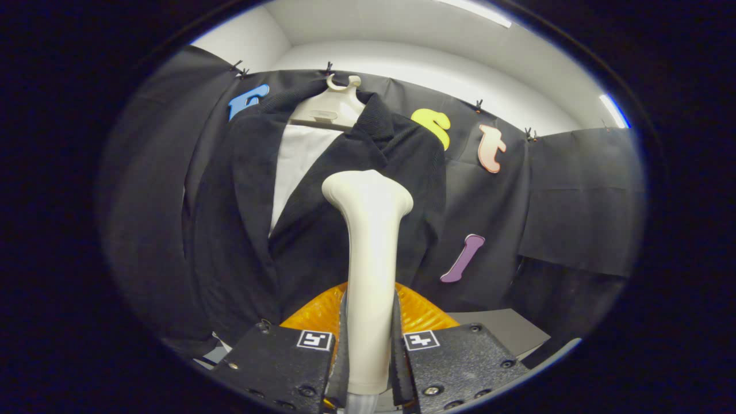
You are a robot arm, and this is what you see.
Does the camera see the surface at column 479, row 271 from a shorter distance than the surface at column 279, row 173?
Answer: No.
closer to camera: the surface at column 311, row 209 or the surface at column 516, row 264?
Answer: surface at column 311, row 209
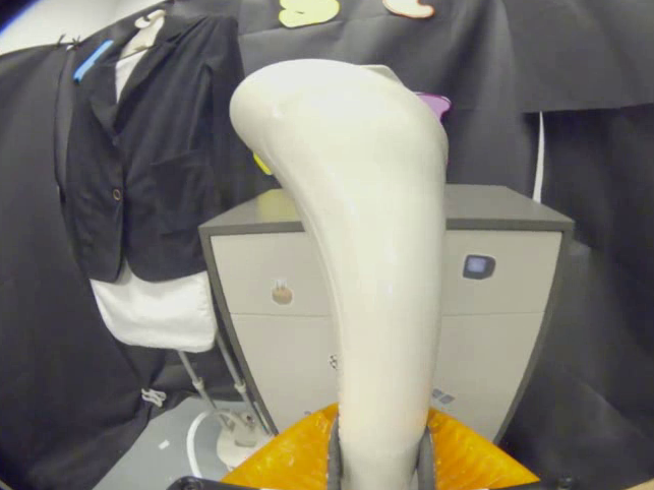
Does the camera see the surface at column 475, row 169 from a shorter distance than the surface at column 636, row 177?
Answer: No.
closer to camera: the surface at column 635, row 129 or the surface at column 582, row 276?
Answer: surface at column 635, row 129
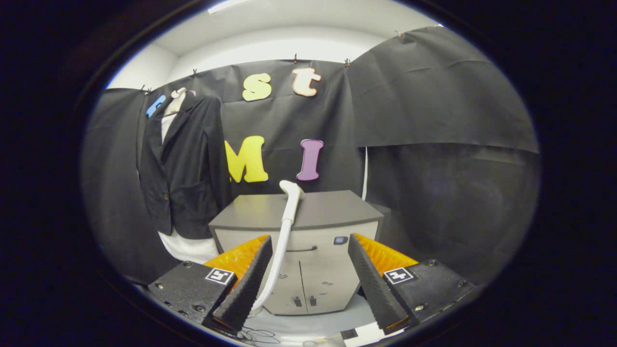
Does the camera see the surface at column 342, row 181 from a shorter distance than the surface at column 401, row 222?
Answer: No.
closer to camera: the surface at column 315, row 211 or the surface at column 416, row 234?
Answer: surface at column 315, row 211
